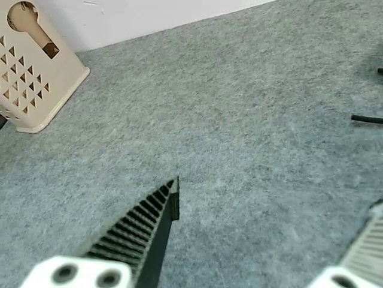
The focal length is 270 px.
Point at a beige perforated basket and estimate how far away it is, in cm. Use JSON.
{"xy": [30, 66], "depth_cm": 36.7}
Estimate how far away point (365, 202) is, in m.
0.170
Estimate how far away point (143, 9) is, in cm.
43.1
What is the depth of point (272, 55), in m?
0.299
